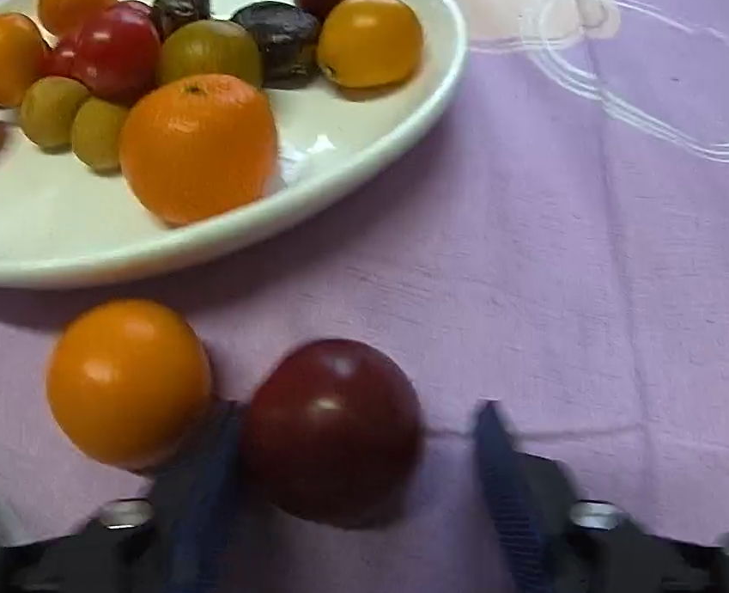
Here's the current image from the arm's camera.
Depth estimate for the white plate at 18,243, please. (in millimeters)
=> 145 millimeters
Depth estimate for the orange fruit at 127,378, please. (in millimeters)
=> 100 millimeters
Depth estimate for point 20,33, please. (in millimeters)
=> 154 millimeters
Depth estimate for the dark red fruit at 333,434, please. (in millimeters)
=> 93 millimeters
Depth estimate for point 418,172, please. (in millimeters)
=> 175 millimeters
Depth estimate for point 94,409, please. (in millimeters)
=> 99 millimeters
